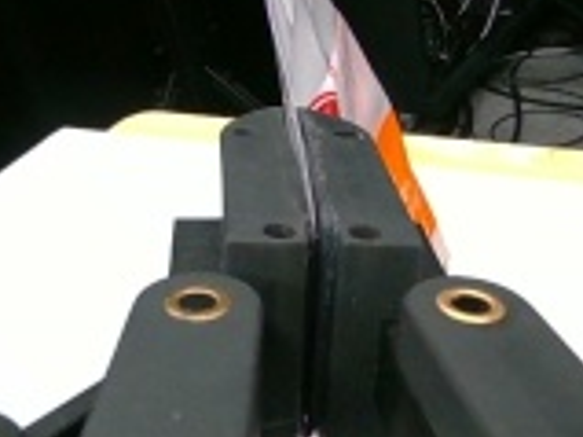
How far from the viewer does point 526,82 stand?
1913mm

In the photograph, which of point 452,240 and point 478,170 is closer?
point 452,240

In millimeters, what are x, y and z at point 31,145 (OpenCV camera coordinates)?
(-447, -126, 1329)

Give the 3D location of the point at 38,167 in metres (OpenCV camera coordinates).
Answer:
(-0.180, -0.036, 0.553)

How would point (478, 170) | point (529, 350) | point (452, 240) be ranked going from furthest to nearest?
point (478, 170)
point (452, 240)
point (529, 350)

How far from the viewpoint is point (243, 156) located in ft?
0.335

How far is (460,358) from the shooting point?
0.219 feet

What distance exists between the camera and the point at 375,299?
3.27 inches

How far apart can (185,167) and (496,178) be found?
0.192 metres

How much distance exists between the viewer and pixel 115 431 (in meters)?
0.057

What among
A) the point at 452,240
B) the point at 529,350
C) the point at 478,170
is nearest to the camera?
the point at 529,350

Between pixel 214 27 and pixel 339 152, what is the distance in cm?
150.9

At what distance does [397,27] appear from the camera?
159.6cm

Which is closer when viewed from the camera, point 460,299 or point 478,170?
point 460,299

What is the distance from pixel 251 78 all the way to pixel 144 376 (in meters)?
1.566

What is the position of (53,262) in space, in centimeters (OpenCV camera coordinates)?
(-13.7, 2.5, 45.0)

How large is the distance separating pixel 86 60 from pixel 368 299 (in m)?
1.407

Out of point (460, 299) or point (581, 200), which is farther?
point (581, 200)

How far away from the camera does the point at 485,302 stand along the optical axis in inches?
2.95

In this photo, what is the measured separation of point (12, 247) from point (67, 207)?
4.5cm

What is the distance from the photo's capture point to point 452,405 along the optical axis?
64 millimetres

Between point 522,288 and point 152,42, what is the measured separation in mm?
1297

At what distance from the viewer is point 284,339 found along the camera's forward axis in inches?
3.35
